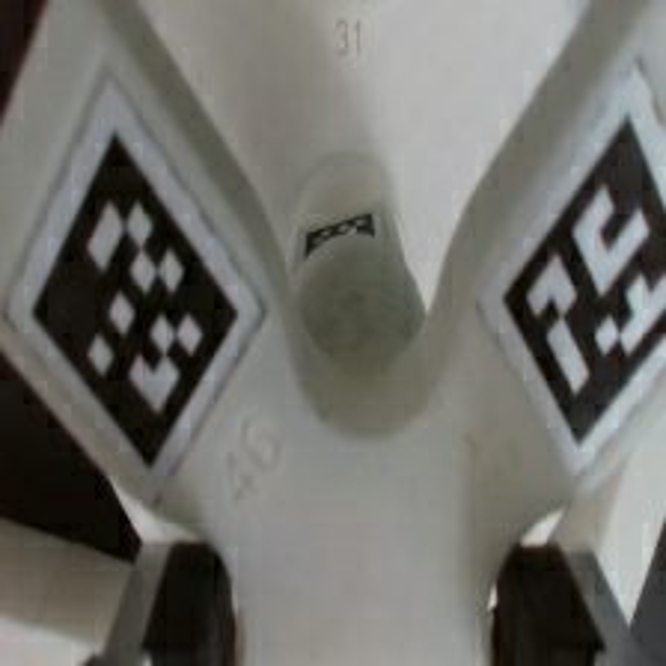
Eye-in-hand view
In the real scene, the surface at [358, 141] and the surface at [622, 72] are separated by 4.8 in, point to point.
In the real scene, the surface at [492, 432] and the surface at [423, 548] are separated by 0.6 in, point to point.
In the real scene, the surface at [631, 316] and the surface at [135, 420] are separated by 2.6 in, point to point.
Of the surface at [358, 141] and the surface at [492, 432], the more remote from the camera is the surface at [358, 141].
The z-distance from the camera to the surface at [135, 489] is 2.6 in.
